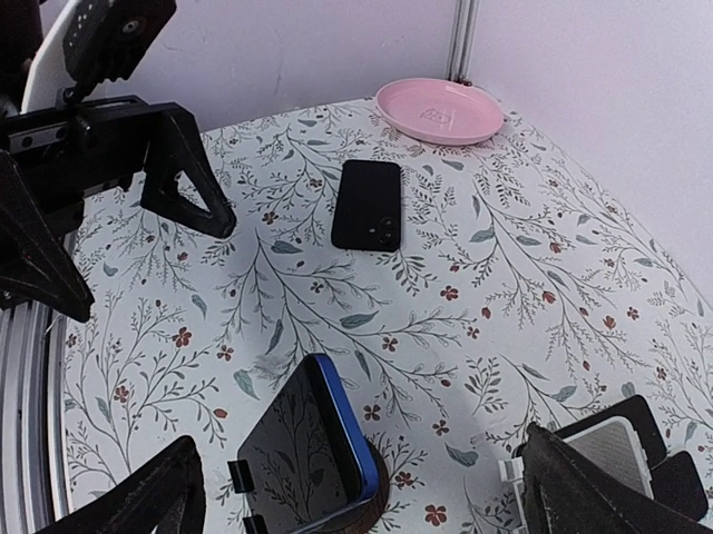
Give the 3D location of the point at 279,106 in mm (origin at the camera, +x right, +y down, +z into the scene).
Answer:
(-141, -282, 627)

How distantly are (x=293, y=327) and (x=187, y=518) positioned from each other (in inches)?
9.64

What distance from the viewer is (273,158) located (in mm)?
481

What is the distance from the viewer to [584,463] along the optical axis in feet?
0.22

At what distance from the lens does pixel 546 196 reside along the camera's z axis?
448 millimetres

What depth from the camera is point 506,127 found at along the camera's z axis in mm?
556

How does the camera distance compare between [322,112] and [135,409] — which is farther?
[322,112]

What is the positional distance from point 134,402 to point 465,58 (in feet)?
2.52

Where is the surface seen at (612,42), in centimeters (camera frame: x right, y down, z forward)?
(34.1, -29.8, 36.9)

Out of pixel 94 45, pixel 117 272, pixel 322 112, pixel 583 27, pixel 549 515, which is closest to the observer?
pixel 549 515

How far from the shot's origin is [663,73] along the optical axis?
0.32 metres

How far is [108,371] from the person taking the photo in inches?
11.19

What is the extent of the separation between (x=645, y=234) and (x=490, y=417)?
14.05 inches

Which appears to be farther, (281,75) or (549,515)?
(281,75)

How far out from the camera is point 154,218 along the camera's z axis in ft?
1.34

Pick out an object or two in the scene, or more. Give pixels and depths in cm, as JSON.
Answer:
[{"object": "black phone", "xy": [368, 203], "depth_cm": 41.6}, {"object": "pink plate", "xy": [437, 109], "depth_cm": 57.0}]

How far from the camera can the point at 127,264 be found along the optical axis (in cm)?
36.3

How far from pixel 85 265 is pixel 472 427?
43.2 centimetres
